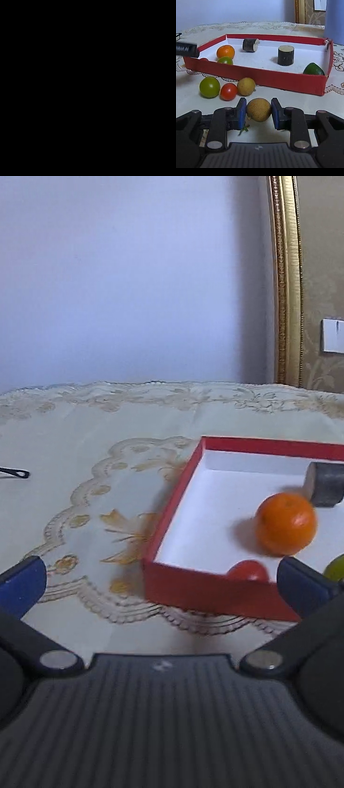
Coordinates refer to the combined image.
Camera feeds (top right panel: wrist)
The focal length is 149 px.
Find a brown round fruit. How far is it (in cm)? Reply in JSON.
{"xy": [258, 109], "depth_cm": 12.7}
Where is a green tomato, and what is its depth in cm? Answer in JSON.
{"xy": [209, 87], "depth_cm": 21.9}
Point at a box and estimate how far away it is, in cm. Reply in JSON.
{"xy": [270, 78], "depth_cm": 23.4}
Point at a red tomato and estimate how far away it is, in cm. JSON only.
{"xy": [229, 91], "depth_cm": 21.4}
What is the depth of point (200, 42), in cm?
54.9
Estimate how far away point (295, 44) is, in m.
0.384
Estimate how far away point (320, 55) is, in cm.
34.1
